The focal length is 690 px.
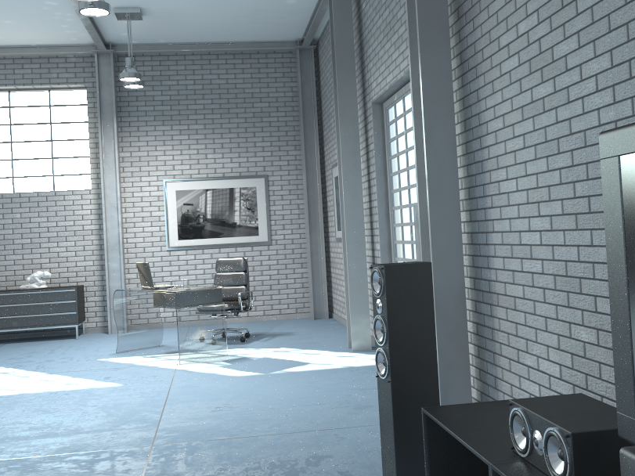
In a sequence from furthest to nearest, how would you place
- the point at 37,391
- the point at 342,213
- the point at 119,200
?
the point at 119,200 → the point at 342,213 → the point at 37,391

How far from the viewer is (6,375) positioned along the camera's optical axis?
6758 millimetres

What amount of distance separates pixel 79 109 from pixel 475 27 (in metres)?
7.22

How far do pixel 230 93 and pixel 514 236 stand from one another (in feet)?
22.7

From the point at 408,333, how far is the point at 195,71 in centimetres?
761

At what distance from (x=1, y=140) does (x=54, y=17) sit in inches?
91.4

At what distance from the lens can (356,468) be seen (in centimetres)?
357

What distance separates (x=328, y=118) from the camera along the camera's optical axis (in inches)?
372

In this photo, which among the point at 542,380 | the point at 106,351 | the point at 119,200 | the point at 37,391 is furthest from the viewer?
the point at 119,200

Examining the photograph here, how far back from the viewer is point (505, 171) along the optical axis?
3861 millimetres

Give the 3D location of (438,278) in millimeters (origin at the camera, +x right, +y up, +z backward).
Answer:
(741, -247, -4289)

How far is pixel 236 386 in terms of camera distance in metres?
5.70

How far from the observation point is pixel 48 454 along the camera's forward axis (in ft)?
13.4

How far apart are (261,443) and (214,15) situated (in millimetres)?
6057

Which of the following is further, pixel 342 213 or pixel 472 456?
pixel 342 213

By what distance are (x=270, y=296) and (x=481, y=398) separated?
5.88 meters

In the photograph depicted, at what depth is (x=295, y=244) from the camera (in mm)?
10119

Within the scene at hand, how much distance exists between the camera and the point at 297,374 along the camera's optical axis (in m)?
6.05

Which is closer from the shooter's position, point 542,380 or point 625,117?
point 625,117

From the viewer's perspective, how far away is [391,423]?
10.4 ft

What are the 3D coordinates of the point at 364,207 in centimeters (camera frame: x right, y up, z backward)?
(51, 33, -751)

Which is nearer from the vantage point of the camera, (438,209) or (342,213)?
(438,209)

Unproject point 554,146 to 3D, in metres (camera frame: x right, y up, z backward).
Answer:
(1.12, 0.43, -3.30)
